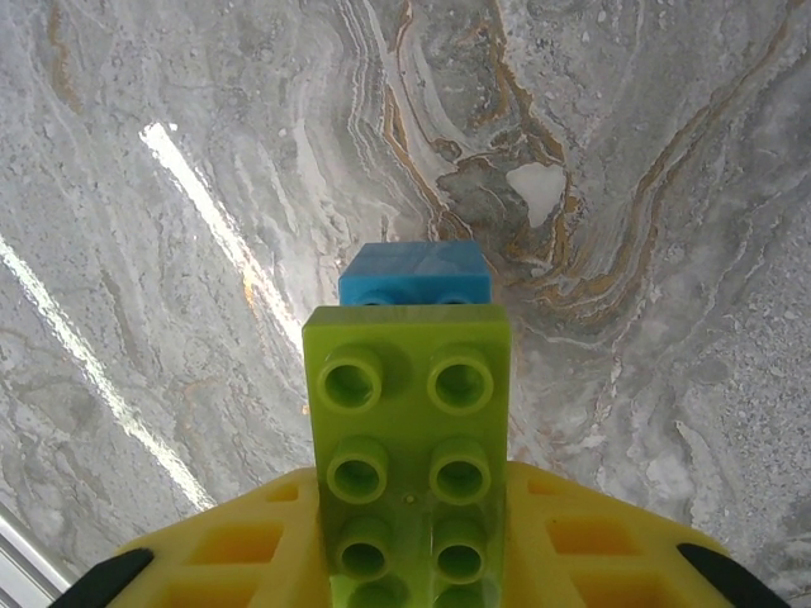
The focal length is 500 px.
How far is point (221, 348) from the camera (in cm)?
20.1
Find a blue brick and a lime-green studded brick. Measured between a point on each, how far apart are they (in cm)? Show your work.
Blue brick: at (415, 272), depth ≈ 11.2 cm
Lime-green studded brick: at (409, 418), depth ≈ 8.0 cm
Offset in the image plane ≈ 2.5 cm
Depth offset = 11.2 - 8.0 = 3.2 cm
Total distance = sqrt(offset in the image plane^2 + depth offset^2) = sqrt(2.5^2 + 3.2^2) = 4.1 cm
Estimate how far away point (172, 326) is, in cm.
20.0
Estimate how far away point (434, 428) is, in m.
0.080
